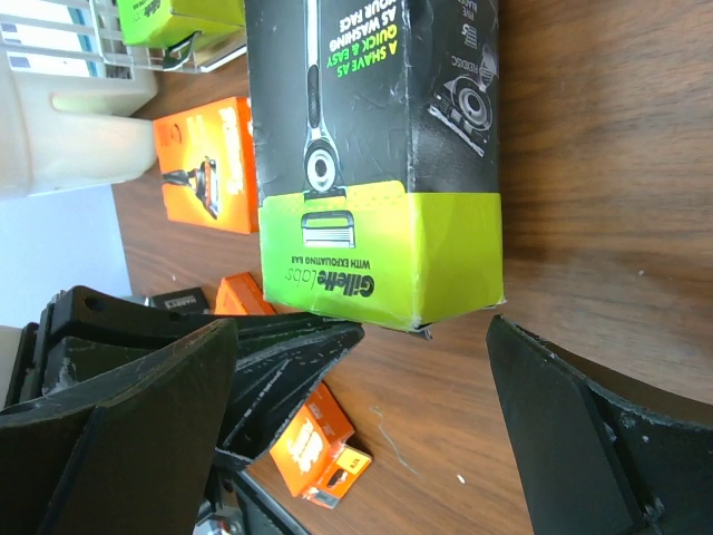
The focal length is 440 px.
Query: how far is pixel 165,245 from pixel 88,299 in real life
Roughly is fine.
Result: 42 centimeters.
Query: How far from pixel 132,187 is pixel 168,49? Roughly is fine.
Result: 35 centimeters.
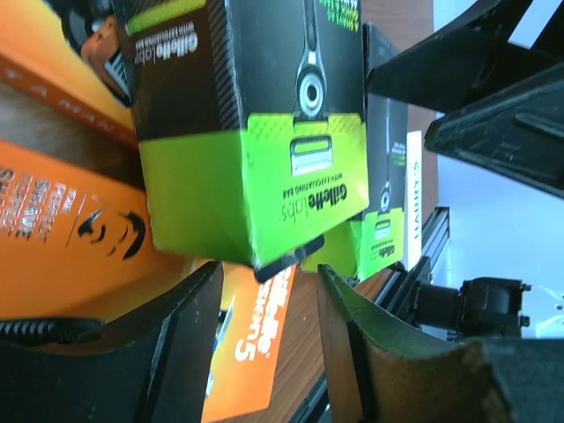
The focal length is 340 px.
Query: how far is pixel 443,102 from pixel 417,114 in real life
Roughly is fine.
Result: 34 centimeters.
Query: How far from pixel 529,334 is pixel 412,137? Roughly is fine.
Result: 28 centimeters.
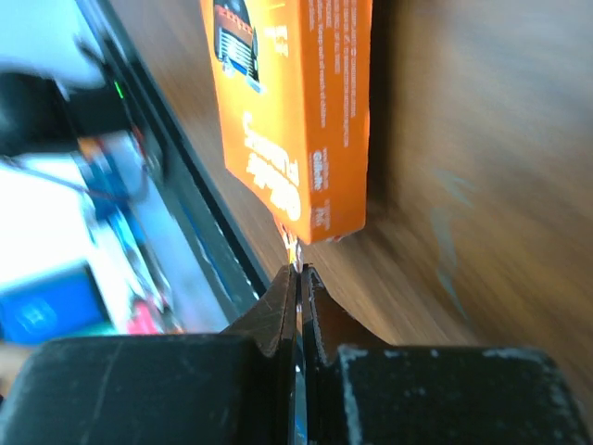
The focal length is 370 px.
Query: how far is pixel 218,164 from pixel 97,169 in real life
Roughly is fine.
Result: 54 centimeters.
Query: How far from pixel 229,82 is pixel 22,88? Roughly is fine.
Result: 31 centimeters.
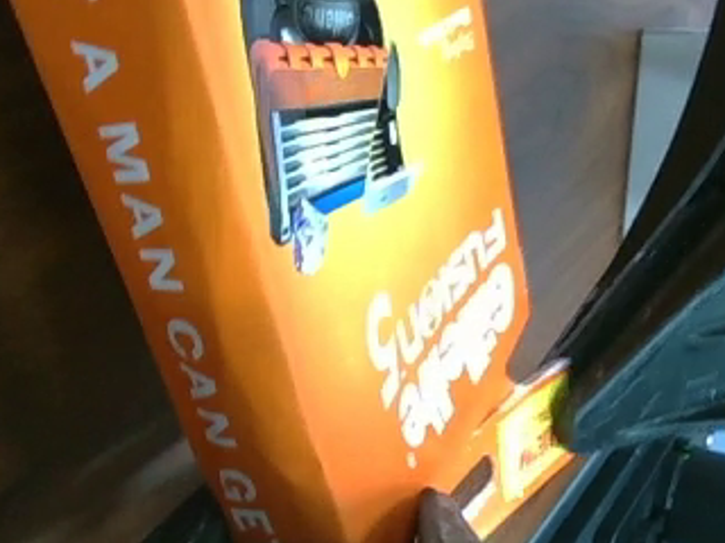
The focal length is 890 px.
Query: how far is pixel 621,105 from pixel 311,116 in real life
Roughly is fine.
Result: 27 centimeters.
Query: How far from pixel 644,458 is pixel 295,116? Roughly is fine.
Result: 41 centimeters.
